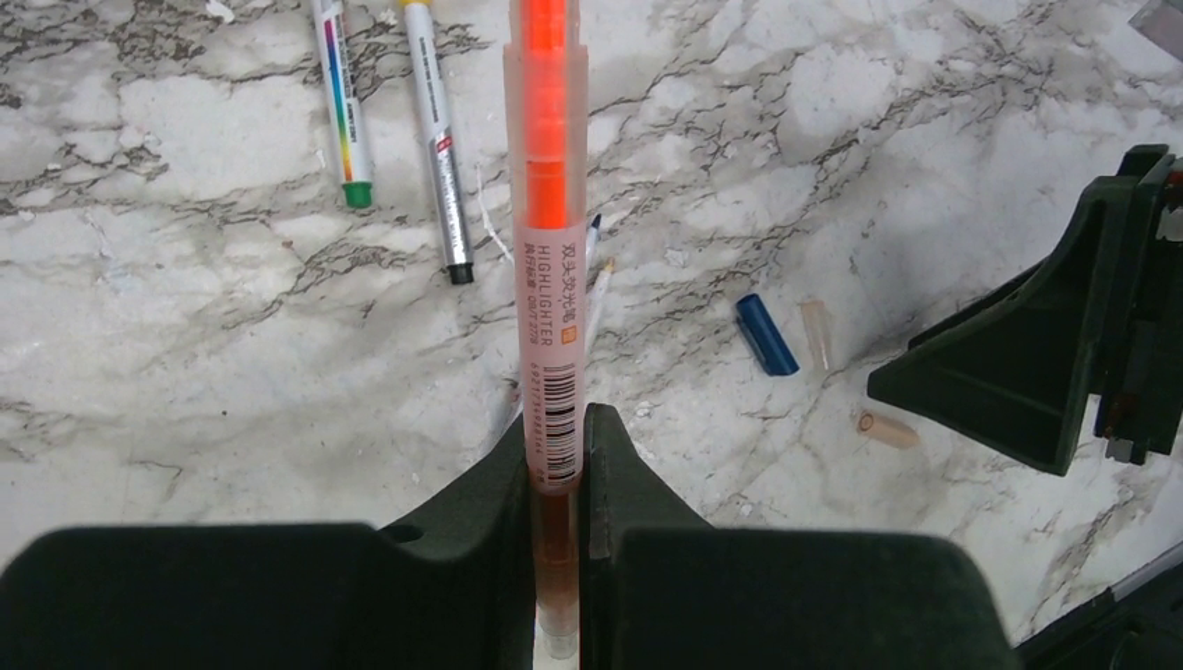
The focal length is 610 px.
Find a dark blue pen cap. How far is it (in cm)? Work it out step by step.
Position in the image: (758, 327)
Edge pixels: (742, 299), (785, 374)
Size in pixels = √((785 − 742)² + (374 − 299)²) = 86 px
Physical size ≈ 4.0 cm
Distance = focal length × physical size / size in pixels = 610 × 4.0 / 86 = 28.4 cm
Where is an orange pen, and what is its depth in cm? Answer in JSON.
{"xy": [544, 52], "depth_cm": 6.9}
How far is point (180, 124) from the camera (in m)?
0.204
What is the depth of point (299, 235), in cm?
21.7
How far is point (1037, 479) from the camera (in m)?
0.357
